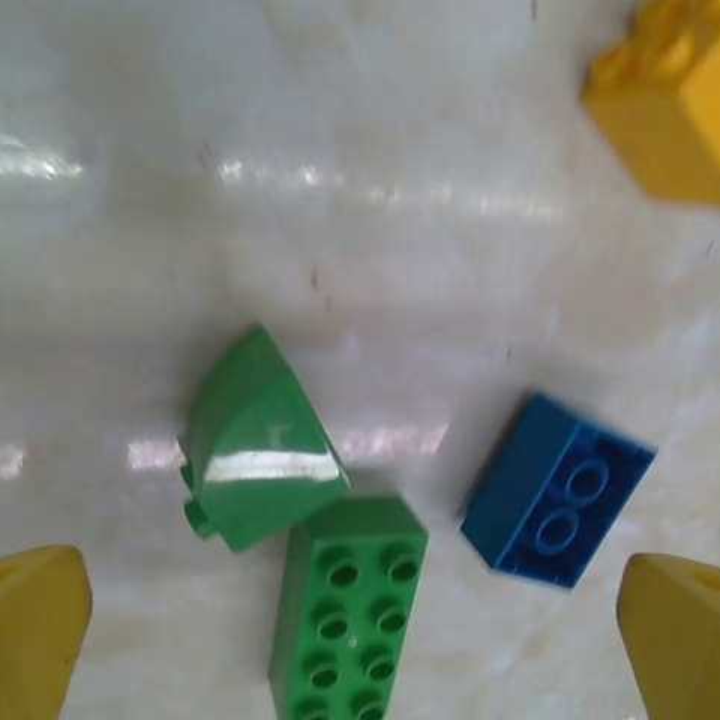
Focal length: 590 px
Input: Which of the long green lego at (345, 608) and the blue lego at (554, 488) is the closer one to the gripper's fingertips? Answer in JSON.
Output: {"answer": "long green lego"}
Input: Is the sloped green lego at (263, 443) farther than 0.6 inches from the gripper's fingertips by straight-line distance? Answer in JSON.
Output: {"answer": true}
